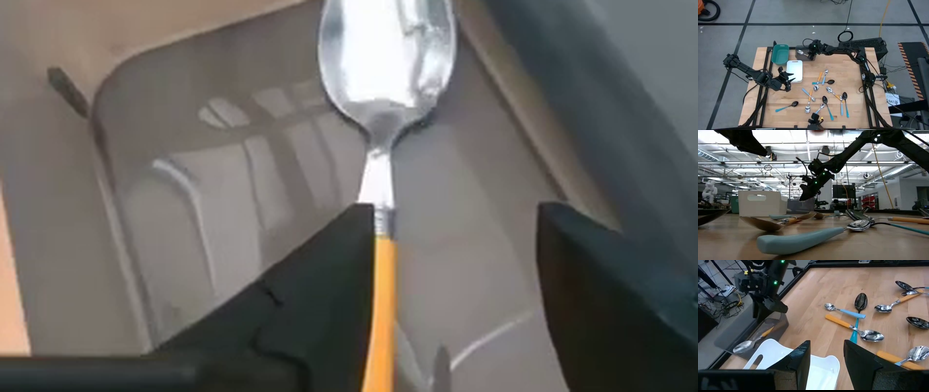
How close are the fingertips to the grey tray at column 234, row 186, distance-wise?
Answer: 89 millimeters
